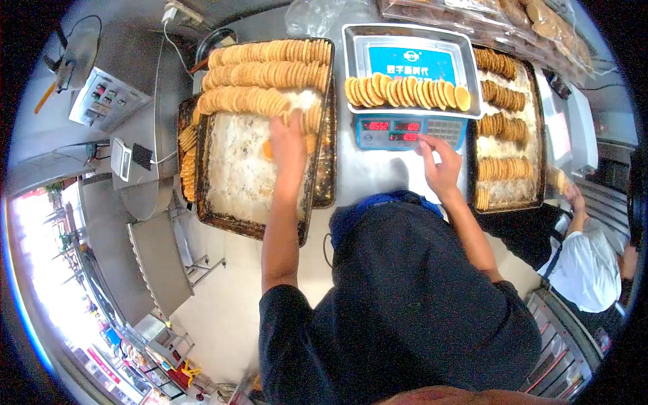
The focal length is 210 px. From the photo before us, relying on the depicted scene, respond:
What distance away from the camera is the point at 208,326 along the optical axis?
2104 mm

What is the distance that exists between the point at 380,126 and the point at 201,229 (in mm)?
1942

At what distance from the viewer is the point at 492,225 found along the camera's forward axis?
0.654 m

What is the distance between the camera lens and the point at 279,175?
458mm

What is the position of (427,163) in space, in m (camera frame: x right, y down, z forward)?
(0.197, -0.070, 0.370)

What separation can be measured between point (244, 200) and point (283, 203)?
0.785ft

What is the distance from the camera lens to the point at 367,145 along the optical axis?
0.585m

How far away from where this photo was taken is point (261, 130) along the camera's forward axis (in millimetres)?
572

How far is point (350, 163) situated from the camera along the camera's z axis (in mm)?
656

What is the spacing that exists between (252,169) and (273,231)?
0.246 m

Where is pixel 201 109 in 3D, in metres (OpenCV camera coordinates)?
(-0.386, -0.277, 0.519)

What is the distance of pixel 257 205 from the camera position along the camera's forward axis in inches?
24.78

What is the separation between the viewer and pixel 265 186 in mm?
611

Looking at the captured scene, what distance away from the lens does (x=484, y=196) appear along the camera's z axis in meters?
0.539

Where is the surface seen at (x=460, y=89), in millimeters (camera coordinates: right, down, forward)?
(363, -296, 419)

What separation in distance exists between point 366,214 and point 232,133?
1.546ft

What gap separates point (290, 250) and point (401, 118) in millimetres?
442
